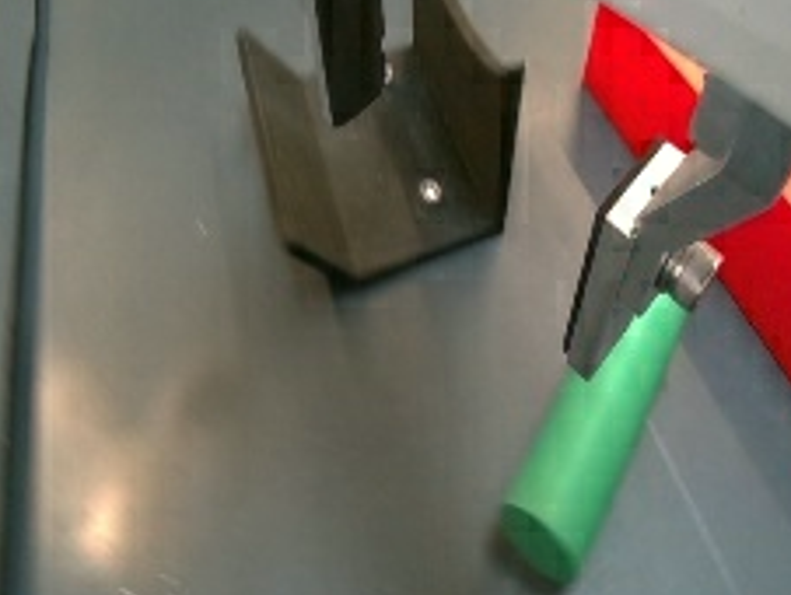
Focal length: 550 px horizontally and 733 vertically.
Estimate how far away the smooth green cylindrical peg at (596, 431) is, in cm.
18.9
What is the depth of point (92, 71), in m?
0.33
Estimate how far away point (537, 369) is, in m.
0.24
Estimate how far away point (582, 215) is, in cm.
28.1
